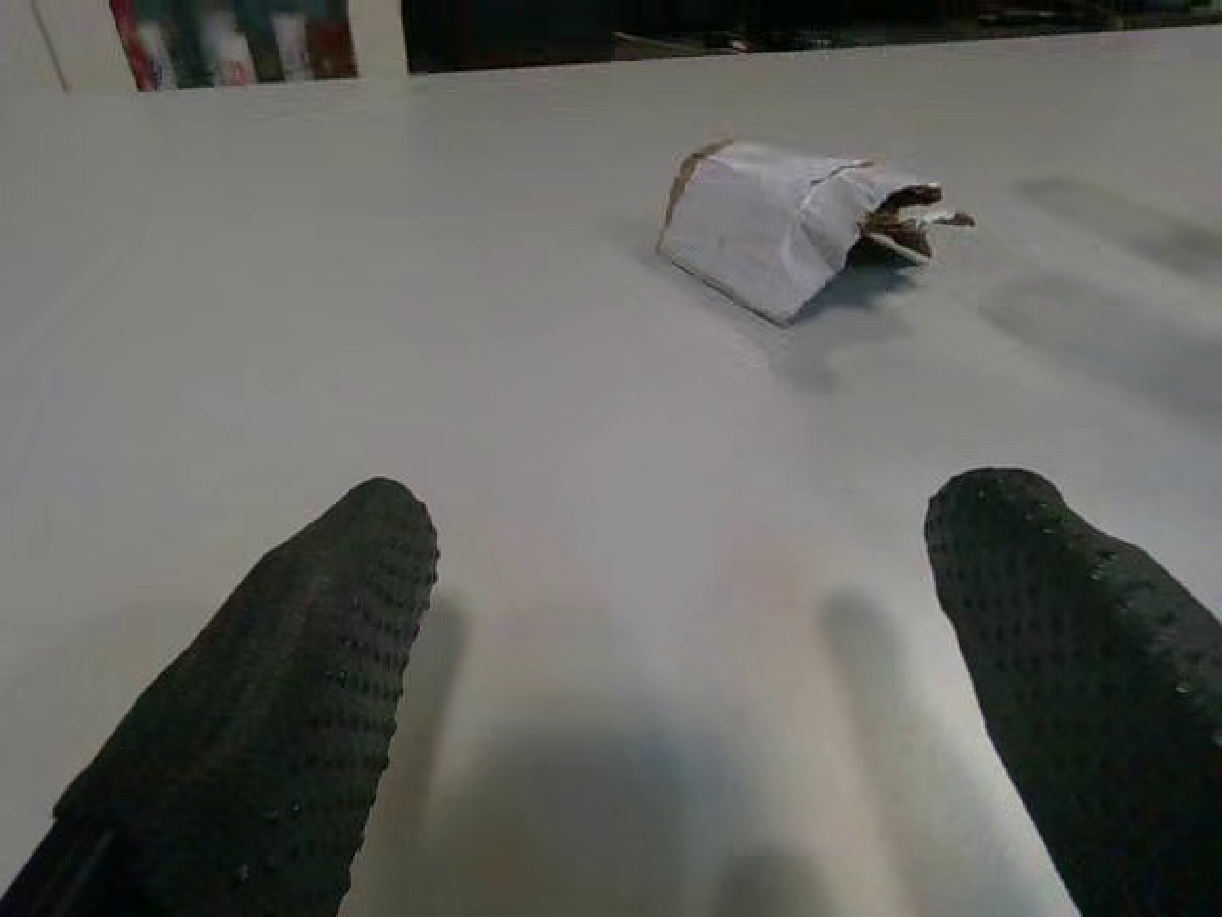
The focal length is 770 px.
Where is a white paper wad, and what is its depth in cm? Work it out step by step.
Position in the image: (766, 220)
Endpoints: (805, 302), (827, 158)
Span in the image = √((827 - 805)² + (302 - 158)²) = 146 px
Real span ≈ 4.6 cm
Distance from the camera = focal length · real span / span in the image = 770 · 4.6 / 146 = 24.3 cm
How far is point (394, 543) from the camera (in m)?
0.087
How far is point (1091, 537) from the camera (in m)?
0.076
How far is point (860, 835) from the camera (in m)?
0.117
